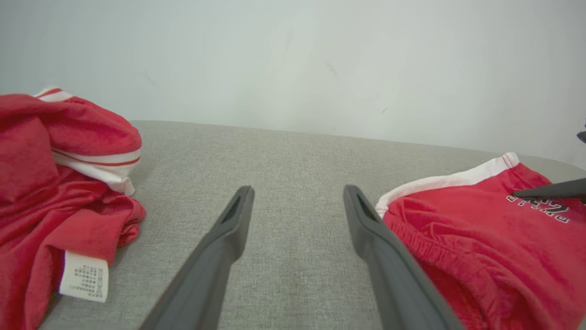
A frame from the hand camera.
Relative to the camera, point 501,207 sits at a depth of 239 mm.
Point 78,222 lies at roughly 139 mm from the camera.
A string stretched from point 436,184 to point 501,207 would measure 69 mm.
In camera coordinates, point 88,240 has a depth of 136 mm.
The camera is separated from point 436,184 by 268 mm.
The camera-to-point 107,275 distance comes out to 139 mm.
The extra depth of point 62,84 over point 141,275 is 364 mm.
